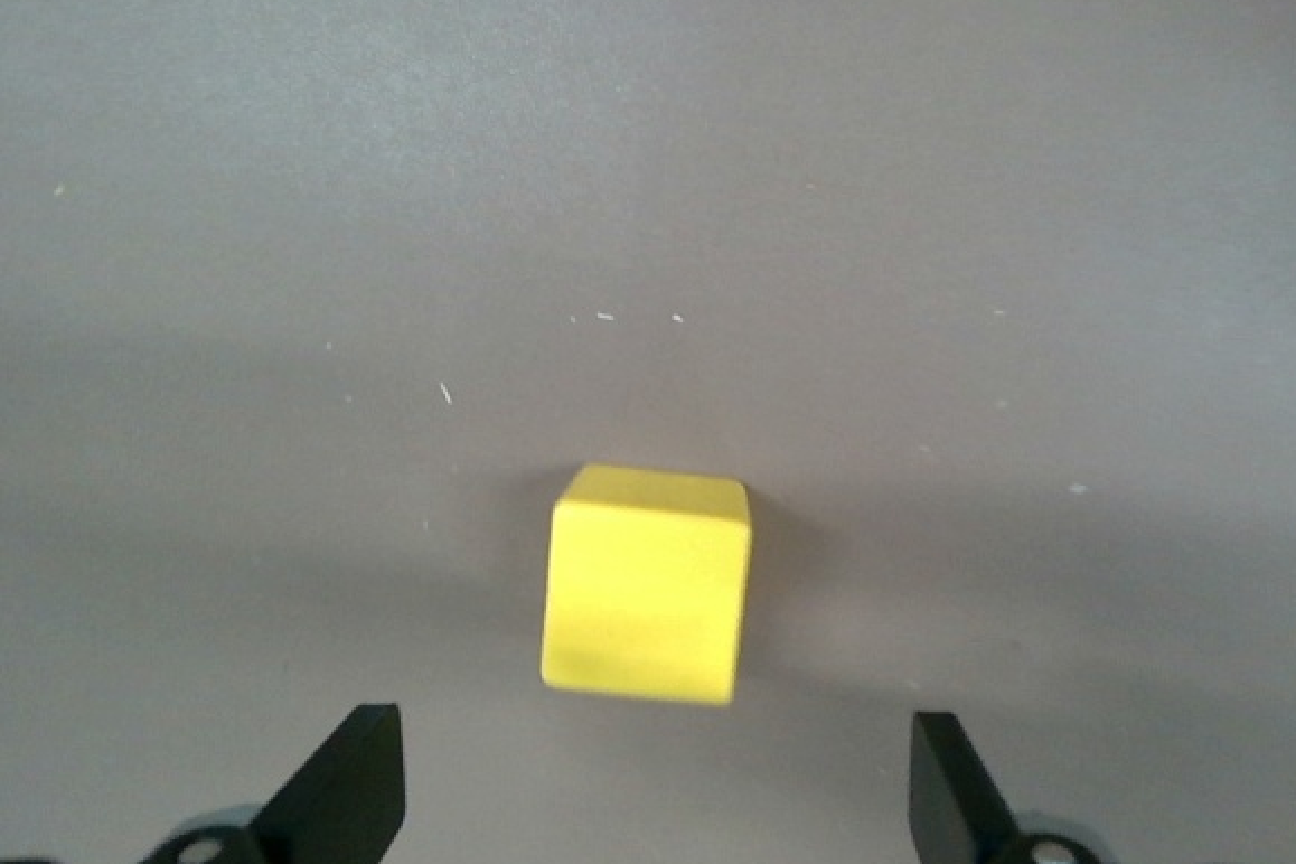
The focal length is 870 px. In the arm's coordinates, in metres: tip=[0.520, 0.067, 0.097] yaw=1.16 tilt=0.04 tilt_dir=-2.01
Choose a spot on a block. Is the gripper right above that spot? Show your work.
Block: pixel (645, 583)
Going straight down, the gripper lands at: (686, 622)
Offset right in the image ≈ -0.010 m
Offset up in the image ≈ 0.011 m
Image right, in the arm's axes = (cos(yaw), sin(yaw)) = (cos(1.16), sin(1.16)) = (0.399, 0.917)
Image up, in the arm's axes = (-sin(yaw), cos(yaw)) = (-0.917, 0.399)
Move = offset right * image right + offset up * image up = -0.010 * (0.399, 0.917) + 0.011 * (-0.917, 0.399) = (-0.014, -0.005) m
Target = tip + move = (0.520, 0.067) + (-0.014, -0.005) = (0.506, 0.062) m
Length of the move = sqrt((-0.014)^2 + (-0.005)^2) = 0.015 m
Lined up (within 0.02 m)? 0.015 < 0.02, so yes
